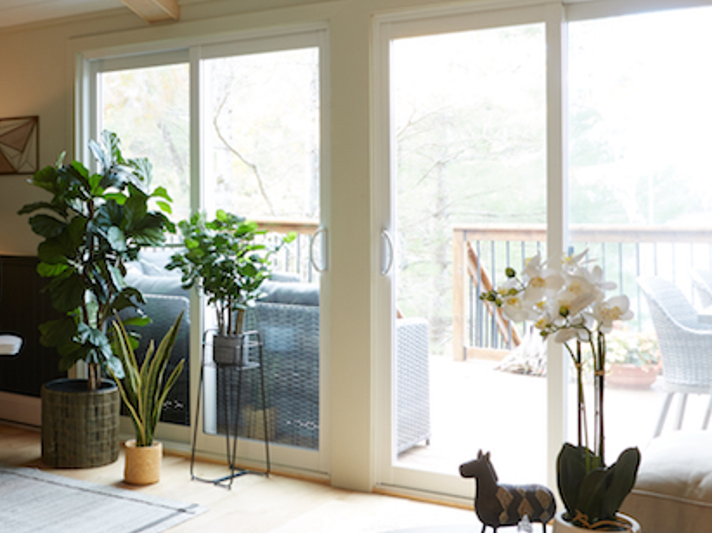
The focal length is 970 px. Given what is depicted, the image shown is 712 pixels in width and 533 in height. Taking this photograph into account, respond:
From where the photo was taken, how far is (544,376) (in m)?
4.01

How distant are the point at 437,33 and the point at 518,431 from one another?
1.63 metres

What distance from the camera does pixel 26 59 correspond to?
5090 mm

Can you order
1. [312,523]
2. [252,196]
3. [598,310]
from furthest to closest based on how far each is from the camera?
[252,196] → [312,523] → [598,310]

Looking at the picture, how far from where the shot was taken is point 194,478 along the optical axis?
437 centimetres

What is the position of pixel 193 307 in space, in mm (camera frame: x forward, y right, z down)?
(4675, -795, 199)

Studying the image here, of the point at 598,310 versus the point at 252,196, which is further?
the point at 252,196

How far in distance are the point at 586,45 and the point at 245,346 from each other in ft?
6.05

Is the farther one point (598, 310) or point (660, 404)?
point (660, 404)

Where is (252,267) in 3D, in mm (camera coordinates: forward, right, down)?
(4205, -456, 3)

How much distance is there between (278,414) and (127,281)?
98cm

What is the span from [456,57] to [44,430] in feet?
8.19

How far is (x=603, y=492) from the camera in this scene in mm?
1893

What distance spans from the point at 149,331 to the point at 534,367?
1.90 meters

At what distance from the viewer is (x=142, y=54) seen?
473 cm

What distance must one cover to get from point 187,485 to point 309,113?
5.70ft

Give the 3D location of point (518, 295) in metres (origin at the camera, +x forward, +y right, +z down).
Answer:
(1.94, 0.30, 0.05)

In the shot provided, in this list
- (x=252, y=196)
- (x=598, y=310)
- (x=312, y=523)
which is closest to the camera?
(x=598, y=310)

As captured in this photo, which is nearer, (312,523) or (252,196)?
(312,523)

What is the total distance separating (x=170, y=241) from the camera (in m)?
4.58

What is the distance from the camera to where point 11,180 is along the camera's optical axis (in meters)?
5.21

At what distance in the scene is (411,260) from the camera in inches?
164

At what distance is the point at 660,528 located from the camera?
2.71 m
